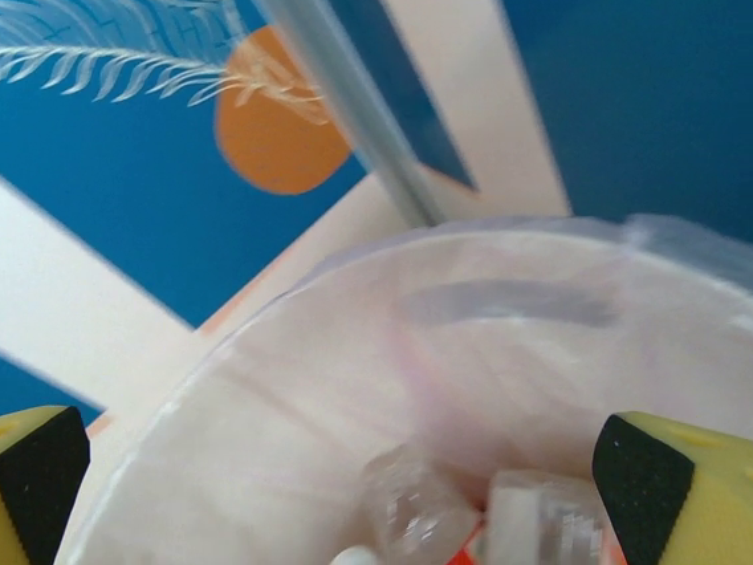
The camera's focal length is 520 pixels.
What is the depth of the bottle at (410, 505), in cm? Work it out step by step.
Real size ≈ 5.8 cm
Endpoints: (365, 505), (469, 505)
Size in pixels = 469 - 365 = 104 px
Depth = focal length × real size / size in pixels = 520 × 5.8 / 104 = 29.0 cm
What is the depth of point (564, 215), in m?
0.355
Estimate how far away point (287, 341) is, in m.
0.239
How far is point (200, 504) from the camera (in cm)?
23.8
